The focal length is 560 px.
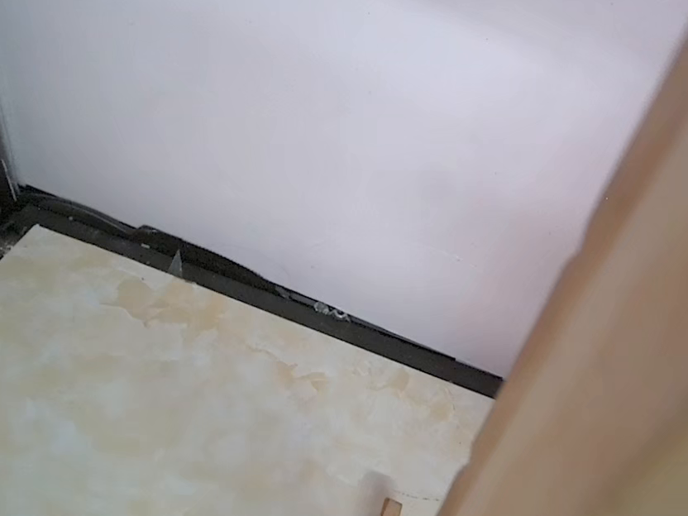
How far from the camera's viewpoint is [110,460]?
339 mm

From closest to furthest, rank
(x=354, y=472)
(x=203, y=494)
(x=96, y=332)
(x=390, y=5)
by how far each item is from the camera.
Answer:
(x=390, y=5) → (x=203, y=494) → (x=354, y=472) → (x=96, y=332)

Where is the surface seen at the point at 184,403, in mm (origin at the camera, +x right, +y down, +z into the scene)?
(-100, 90, 368)

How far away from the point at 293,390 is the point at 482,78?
8.92 inches

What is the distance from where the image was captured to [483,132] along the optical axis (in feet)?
1.090

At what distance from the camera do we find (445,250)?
39.3 cm

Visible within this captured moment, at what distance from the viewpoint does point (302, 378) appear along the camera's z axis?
396mm

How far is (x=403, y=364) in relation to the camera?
0.434 metres

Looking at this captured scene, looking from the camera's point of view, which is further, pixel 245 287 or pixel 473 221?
pixel 245 287

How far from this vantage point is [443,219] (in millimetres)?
379

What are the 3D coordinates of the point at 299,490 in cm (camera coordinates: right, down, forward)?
(-2.6, 13.8, 34.6)

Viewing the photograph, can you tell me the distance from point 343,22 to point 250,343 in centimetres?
21.0

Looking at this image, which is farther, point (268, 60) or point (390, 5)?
point (268, 60)

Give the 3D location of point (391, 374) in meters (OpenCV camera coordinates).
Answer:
(0.038, 0.083, 0.413)

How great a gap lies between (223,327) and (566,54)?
27.9cm

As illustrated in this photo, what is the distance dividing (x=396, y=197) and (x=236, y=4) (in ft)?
0.465

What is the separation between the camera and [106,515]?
319 mm

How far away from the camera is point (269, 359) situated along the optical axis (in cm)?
40.1

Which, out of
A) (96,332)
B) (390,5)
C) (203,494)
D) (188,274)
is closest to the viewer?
(390,5)

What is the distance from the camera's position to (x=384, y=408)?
0.393 meters

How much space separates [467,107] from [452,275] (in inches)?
4.87

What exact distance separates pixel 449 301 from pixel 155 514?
0.238 m

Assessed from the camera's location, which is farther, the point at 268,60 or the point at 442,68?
the point at 268,60
